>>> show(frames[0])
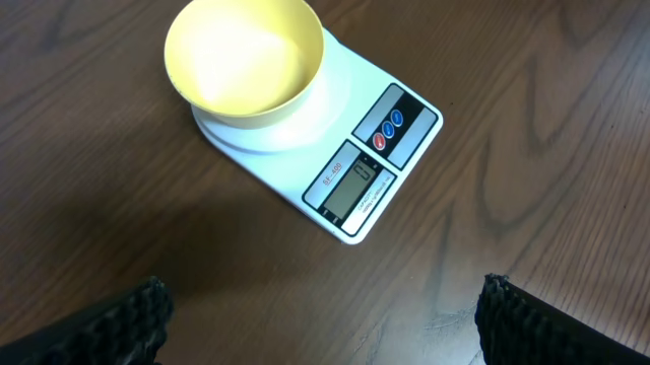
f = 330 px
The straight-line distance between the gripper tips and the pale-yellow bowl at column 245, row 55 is 9.8 inches.
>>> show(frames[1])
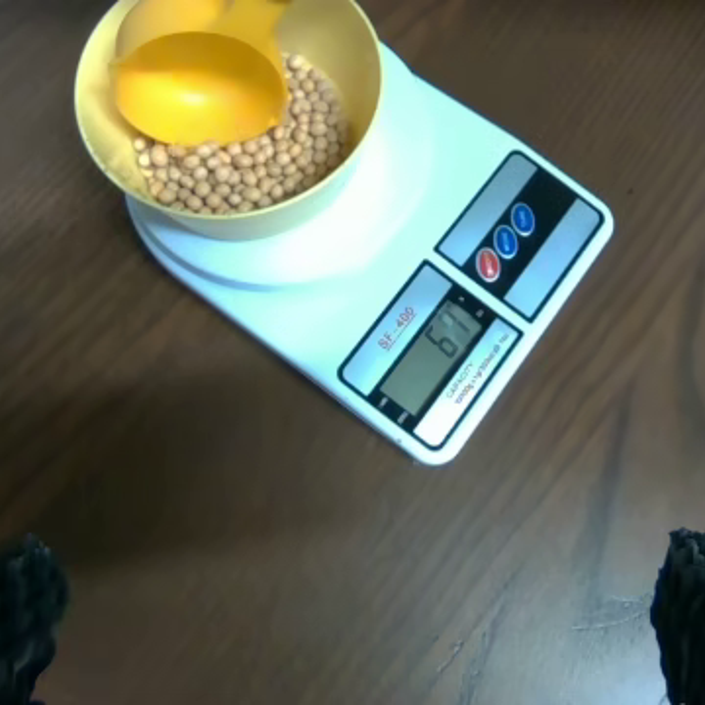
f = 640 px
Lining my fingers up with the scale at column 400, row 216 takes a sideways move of 0.6 inches to the right.
